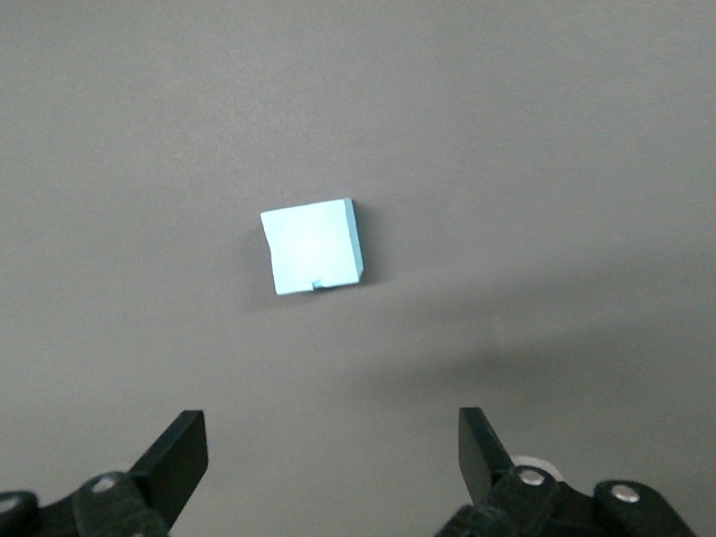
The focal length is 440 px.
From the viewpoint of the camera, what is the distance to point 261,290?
0.369 metres

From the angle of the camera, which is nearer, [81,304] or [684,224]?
[684,224]

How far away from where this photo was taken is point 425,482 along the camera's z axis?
1.274 ft

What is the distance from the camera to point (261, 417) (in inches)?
15.22

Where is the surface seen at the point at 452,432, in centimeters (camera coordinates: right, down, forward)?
(8.0, 14.0, 38.0)

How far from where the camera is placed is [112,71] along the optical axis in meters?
0.347

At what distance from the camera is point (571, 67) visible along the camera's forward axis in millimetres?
330

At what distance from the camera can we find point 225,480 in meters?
0.398

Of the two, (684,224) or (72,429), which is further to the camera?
(72,429)

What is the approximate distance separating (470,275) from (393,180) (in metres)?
0.100

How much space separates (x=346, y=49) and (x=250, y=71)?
7.8 centimetres

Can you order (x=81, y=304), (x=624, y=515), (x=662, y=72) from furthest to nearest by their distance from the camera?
(x=81, y=304), (x=662, y=72), (x=624, y=515)

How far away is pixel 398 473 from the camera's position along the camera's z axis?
0.388 meters

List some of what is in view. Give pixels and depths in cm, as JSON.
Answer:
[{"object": "pale square", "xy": [313, 245], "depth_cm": 30.7}]

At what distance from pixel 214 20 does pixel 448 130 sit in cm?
20.2

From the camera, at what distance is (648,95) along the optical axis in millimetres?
330

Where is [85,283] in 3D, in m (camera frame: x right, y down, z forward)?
(-0.241, 0.009, 0.375)

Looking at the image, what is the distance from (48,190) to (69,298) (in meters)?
0.093
